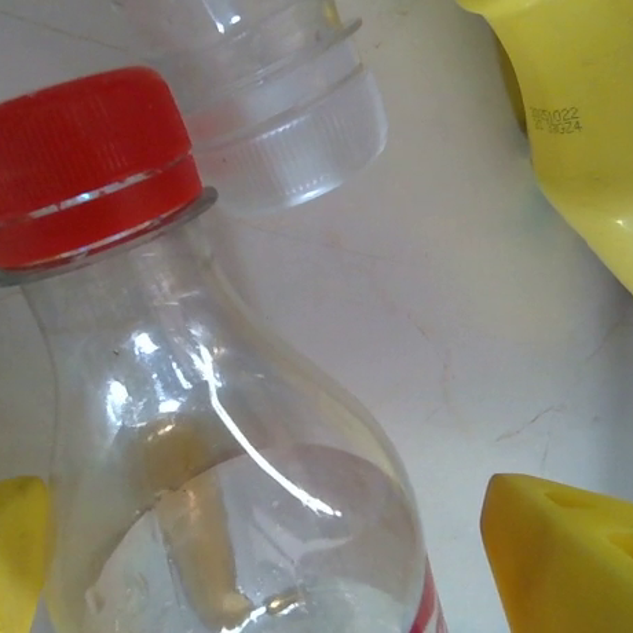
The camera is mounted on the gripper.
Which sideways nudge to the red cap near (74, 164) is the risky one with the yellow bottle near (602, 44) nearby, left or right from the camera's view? right
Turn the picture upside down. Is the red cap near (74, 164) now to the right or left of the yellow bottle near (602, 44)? right
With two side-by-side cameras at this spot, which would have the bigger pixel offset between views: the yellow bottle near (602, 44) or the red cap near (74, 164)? the red cap
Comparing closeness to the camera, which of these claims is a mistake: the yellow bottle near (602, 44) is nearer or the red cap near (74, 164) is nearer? the yellow bottle is nearer
